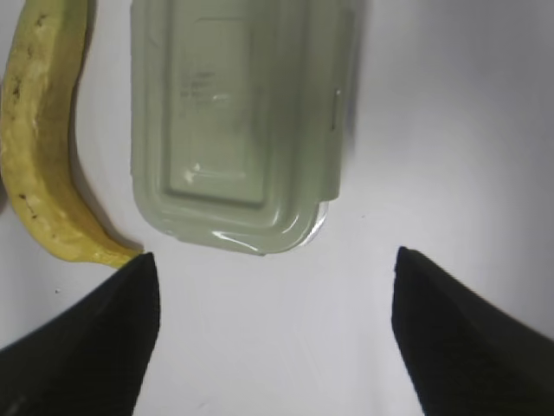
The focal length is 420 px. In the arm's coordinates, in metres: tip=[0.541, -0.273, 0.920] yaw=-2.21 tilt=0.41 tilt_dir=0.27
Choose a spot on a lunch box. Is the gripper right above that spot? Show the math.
Lunch box: at (243, 121)
Where the gripper would land: (344, 197)
Offset right in the image ≈ -0.037 m
Offset up in the image ≈ 0.043 m
Image right, in the arm's axes = (cos(yaw), sin(yaw)) = (cos(-2.21), sin(-2.21)) = (-0.597, -0.803)
Image up, in the arm's axes = (-sin(yaw), cos(yaw)) = (0.803, -0.597)
Move = offset right × image right + offset up × image up = -0.037 × (-0.597, -0.803) + 0.043 × (0.803, -0.597) = (0.057, 0.004) m
New position = tip + move = (0.541, -0.273) + (0.057, 0.004) = (0.598, -0.269) m
Distance to move = √(0.057² + 0.004²) = 0.057 m
Lined up (within 0.02 m)? 0.057 ≥ 0.02, so no
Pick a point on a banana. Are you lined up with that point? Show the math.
Banana: at (43, 139)
Where the gripper would land: (344, 197)
Offset right in the image ≈ -0.188 m
Offset up in the image ≈ 0.031 m
Image right, in the arm's axes = (cos(yaw), sin(yaw)) = (cos(-2.21), sin(-2.21)) = (-0.597, -0.803)
Image up, in the arm's axes = (-sin(yaw), cos(yaw)) = (0.803, -0.597)
Move = offset right × image right + offset up × image up = -0.188 × (-0.597, -0.803) + 0.031 × (0.803, -0.597) = (0.137, 0.132) m
New position = tip + move = (0.541, -0.273) + (0.137, 0.132) = (0.678, -0.141) m
Distance to move = √(0.137² + 0.132²) = 0.190 m
Lined up (within 0.02 m)? 0.190 ≥ 0.02, so no
